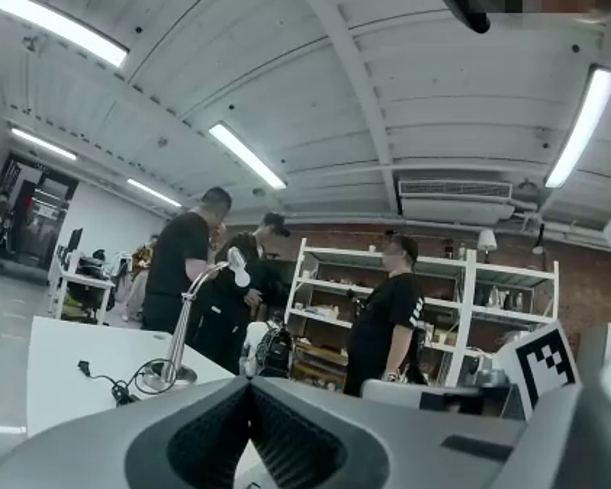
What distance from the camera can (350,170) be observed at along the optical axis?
2.521 meters

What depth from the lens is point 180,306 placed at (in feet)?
2.917

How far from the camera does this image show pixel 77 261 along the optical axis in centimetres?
145.6

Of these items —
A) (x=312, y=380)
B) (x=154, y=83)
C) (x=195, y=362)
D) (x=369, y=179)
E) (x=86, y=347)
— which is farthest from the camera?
(x=369, y=179)

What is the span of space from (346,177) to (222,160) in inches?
66.87

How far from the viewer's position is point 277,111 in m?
2.050

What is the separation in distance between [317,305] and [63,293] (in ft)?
10.252

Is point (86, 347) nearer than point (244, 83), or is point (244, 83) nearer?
point (86, 347)

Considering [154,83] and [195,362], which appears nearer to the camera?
[195,362]

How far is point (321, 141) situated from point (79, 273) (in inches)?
119.48

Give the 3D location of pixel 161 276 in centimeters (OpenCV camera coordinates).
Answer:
(-68.7, 14.4, 89.5)

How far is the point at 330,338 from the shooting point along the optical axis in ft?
9.264

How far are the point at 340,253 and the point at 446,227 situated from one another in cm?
148.0

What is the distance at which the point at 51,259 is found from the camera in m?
2.413

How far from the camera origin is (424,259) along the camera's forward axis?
7.671 feet

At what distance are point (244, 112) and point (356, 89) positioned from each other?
3.762 ft

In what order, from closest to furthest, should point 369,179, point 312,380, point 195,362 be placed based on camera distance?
1. point 195,362
2. point 312,380
3. point 369,179

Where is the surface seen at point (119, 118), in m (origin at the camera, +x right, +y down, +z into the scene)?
(-2.244, -1.770, 2.011)

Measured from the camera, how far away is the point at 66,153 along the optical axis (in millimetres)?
1937

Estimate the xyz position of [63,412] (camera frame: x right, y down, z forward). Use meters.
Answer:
(-0.367, 0.266, 0.143)

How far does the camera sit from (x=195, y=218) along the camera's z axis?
1.021m

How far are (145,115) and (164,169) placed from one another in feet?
4.992

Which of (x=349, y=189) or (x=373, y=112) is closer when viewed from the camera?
(x=373, y=112)
